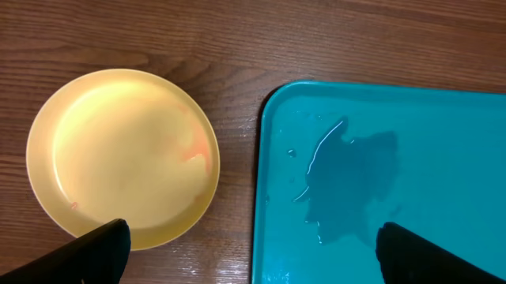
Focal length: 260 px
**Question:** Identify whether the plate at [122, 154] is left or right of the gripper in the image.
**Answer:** left

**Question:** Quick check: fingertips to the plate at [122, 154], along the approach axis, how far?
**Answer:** 171 mm

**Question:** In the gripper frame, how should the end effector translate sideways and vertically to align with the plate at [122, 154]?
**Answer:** 141 mm left / 60 mm down

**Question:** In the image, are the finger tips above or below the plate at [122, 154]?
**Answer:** below

